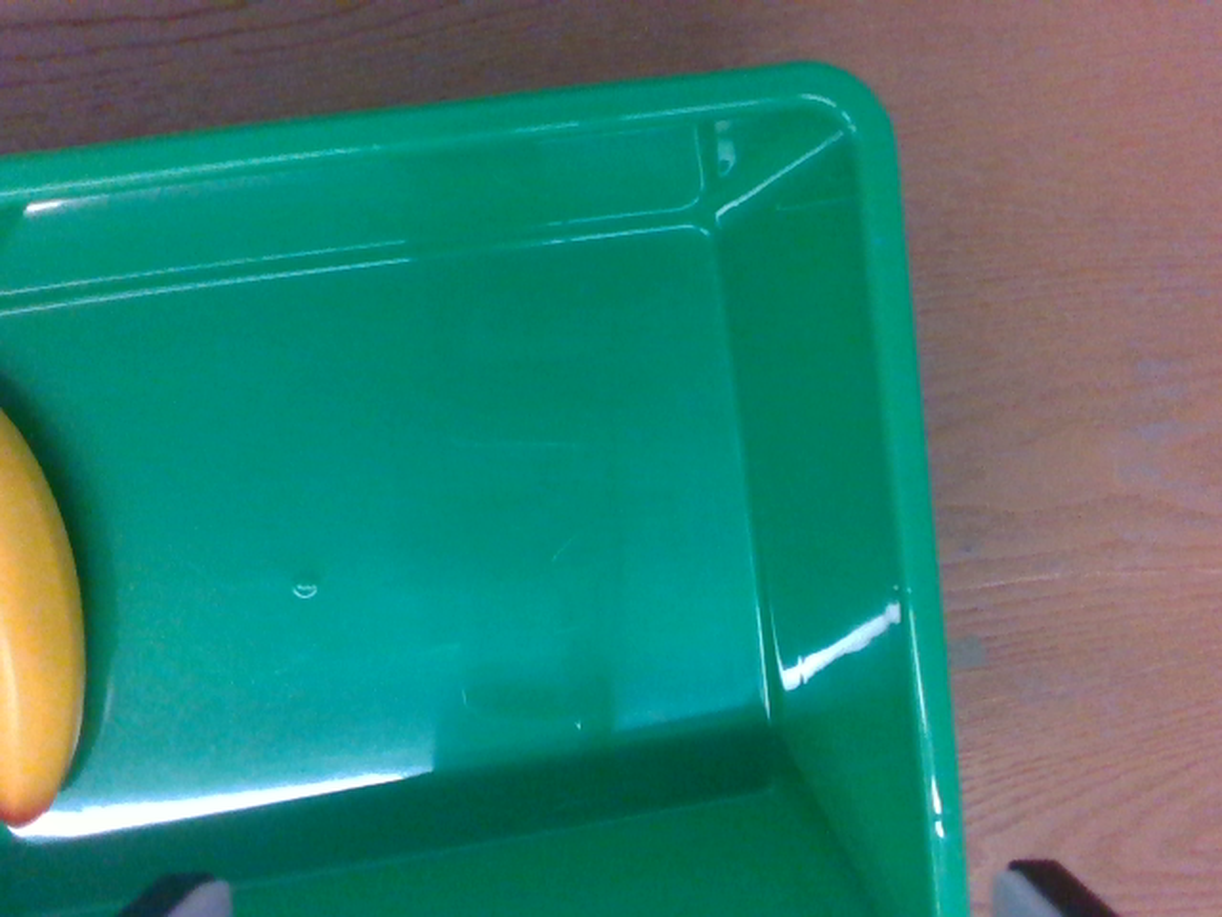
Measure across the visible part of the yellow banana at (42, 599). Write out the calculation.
True size ≈ 12.0 cm
Endpoints: (42, 474), (42, 812)
Apparent size = 812 - 474 = 338 px
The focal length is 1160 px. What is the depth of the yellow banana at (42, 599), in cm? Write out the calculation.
Distance from the camera = focal length · true size / apparent size = 1160 · 12.0 / 338 = 41.2 cm
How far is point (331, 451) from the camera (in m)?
0.437
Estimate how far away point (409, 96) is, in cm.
42.1
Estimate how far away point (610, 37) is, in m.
0.423
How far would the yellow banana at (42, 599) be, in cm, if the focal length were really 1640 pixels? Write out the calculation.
Distance from the camera = focal length · true size / apparent size = 1640 · 12.0 / 338 = 58.2 cm
